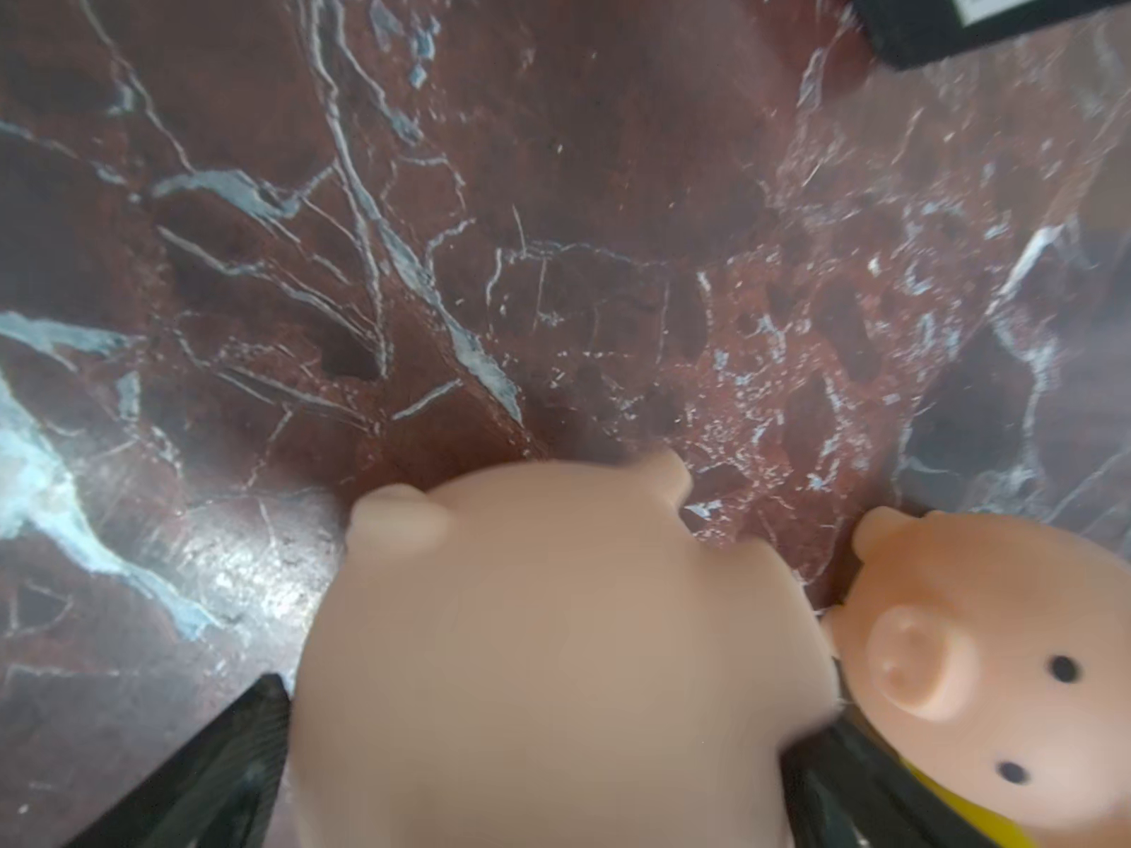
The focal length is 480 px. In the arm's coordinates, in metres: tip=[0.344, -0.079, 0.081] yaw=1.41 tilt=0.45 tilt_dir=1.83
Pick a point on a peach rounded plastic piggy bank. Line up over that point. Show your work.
Peach rounded plastic piggy bank: at (1023, 661)
Going straight down, the gripper lands at: (443, 536)
Error right in the picture ≈ 0.168 m
Error up in the picture ≈ -0.039 m
Picture right, in the arm's axes = (cos(yaw), sin(yaw)) = (cos(1.41), sin(1.41)) = (0.160, 0.987)
Picture up, in the arm's axes = (-sin(yaw), cos(yaw)) = (-0.987, 0.160)
Move = error right * picture right + error up * picture up = 0.168 * (0.160, 0.987) + (-0.039) * (-0.987, 0.160) = (0.065, 0.160) m
Goal = tip + move = (0.344, -0.079) + (0.065, 0.160) = (0.409, 0.081) m
Length of the move = sqrt(0.065^2 + 0.160^2) = 0.173 m
Lined up before the move (within 0.02 m)? 0.173 >= 0.02, so no
